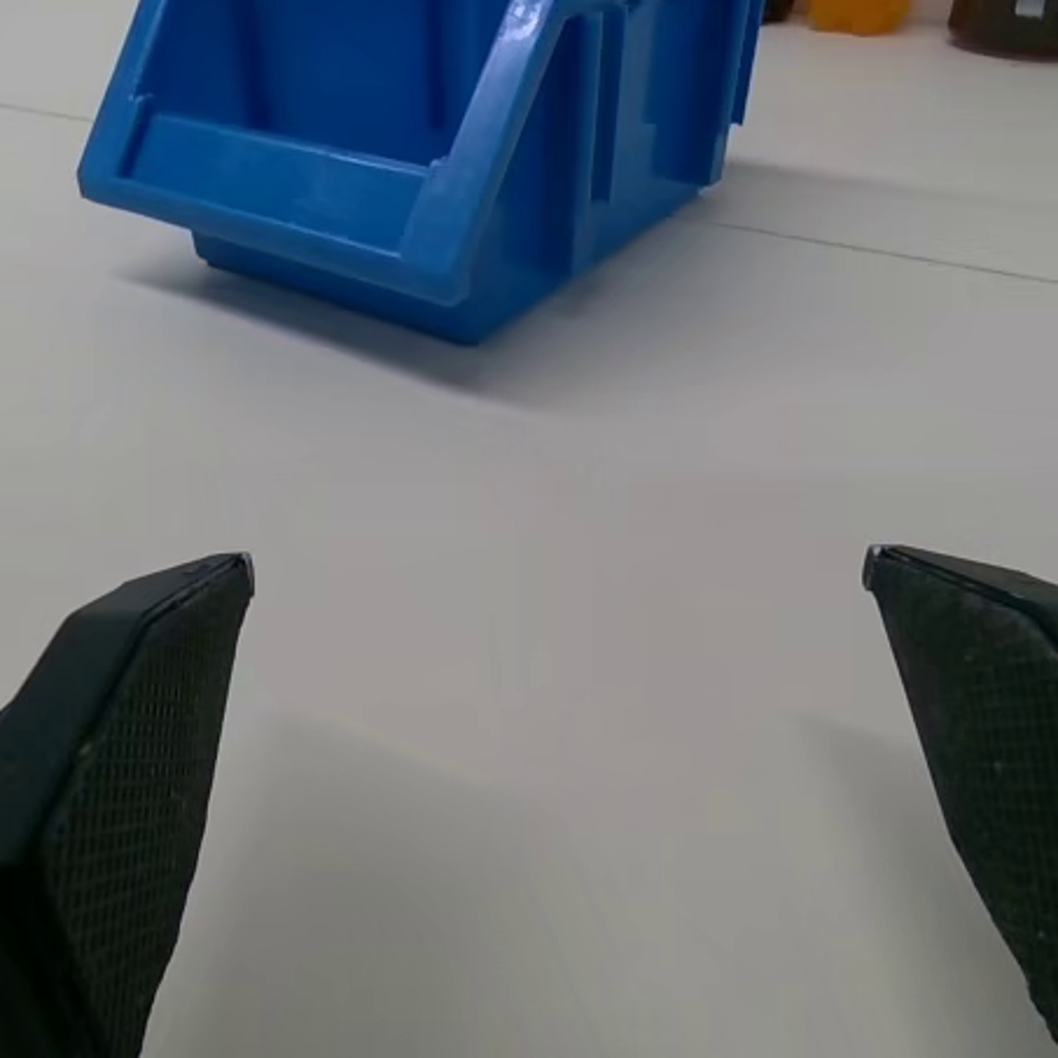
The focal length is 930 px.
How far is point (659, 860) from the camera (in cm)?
11.6
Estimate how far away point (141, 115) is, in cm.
24.8
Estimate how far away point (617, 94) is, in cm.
24.0
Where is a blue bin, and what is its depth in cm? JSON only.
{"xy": [482, 141], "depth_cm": 20.0}
